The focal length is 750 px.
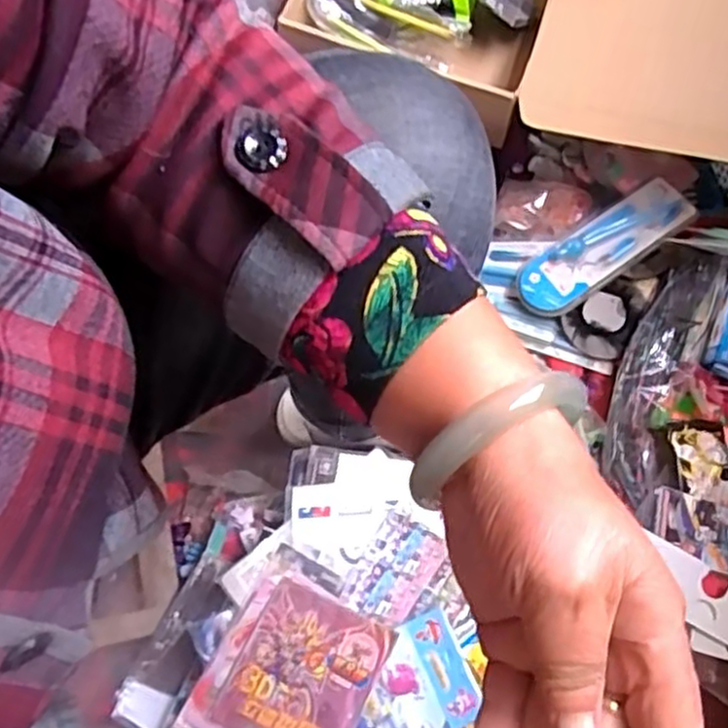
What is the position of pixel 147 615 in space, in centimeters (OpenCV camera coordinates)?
(-19.3, 23.0, 71.6)

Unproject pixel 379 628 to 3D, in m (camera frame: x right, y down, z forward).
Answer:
(0.015, 0.223, 0.635)

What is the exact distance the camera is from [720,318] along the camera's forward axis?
2.353 feet

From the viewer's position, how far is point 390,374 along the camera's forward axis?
26.5 cm

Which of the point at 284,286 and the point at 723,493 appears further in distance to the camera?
the point at 723,493

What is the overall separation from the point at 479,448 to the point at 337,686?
17.53 inches

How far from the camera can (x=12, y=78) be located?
239 mm

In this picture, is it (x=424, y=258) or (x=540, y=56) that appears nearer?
(x=424, y=258)

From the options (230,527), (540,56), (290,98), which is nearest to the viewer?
(290,98)

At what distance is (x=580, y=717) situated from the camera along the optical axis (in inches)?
8.70

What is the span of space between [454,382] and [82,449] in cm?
13.3

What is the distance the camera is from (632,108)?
0.77 meters

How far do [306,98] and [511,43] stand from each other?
0.70 metres

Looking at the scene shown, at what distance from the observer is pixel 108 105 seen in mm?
269

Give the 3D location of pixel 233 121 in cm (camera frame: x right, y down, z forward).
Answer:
(-4.6, -8.9, 28.0)

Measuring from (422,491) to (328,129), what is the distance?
0.468 ft

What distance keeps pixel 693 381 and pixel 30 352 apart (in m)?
0.63

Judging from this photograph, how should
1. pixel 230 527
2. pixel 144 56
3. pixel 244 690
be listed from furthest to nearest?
pixel 230 527 → pixel 244 690 → pixel 144 56

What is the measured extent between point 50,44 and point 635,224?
66.4 centimetres

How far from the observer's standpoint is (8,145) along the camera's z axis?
0.26 meters

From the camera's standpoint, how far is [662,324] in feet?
2.34

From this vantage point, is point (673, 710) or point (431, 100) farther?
point (431, 100)

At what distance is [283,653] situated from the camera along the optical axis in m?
0.64
